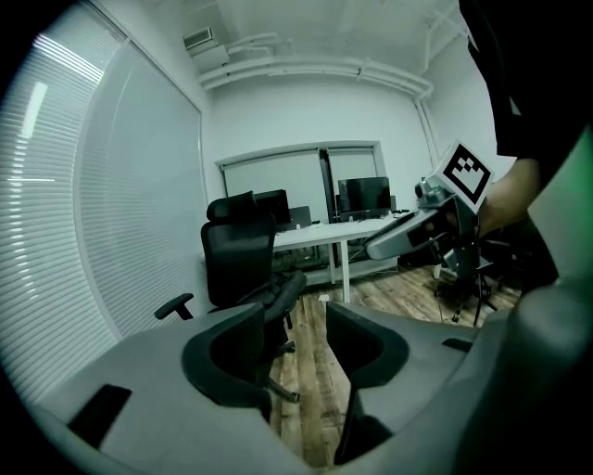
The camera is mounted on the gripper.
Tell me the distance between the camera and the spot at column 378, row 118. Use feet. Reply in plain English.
5.3 feet from the camera.
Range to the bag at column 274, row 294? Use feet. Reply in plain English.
The camera is 1.4 feet from the bag at column 274, row 294.
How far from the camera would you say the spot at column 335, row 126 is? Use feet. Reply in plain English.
Roughly 5.3 feet.
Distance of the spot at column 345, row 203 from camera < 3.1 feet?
No
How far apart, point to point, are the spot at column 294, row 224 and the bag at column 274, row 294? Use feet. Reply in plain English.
Around 4.3 feet, point to point.
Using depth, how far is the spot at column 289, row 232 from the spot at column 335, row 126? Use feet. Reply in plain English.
My estimate is 5.2 feet.
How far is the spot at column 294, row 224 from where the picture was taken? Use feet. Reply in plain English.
I'd estimate 5.6 feet.
